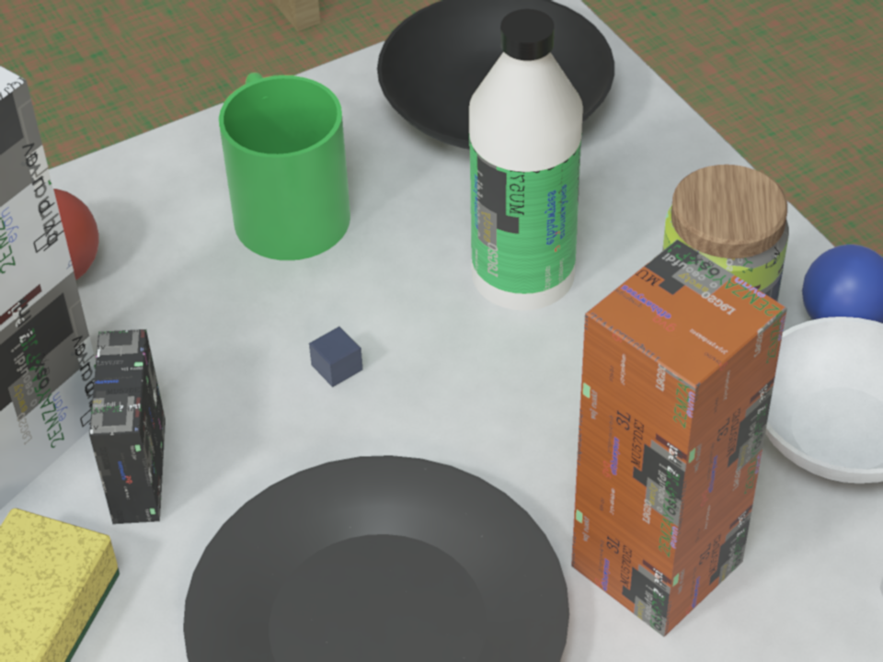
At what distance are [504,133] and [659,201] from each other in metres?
0.199

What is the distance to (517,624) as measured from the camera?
0.984 meters

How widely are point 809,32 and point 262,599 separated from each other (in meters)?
1.917

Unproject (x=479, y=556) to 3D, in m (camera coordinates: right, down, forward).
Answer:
(0.021, 0.125, 1.017)

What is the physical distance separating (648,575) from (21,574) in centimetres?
33.3

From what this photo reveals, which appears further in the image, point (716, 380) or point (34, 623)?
point (34, 623)

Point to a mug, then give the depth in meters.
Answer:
[291, 186], 1.135 meters

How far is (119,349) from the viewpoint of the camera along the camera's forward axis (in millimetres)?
1025

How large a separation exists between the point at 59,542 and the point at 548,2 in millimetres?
542

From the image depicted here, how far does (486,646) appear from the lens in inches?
38.64

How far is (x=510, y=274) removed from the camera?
1128 mm

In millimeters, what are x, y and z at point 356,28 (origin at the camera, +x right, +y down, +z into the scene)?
(-127, -451, 2740)

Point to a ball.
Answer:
[844,284]

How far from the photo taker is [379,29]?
2.737 m

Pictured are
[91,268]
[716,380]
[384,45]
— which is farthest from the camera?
[384,45]

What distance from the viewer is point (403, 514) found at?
3.400 ft

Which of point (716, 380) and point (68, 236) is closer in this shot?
point (716, 380)

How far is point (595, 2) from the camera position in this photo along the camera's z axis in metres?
2.770

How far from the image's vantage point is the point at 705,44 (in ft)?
8.852
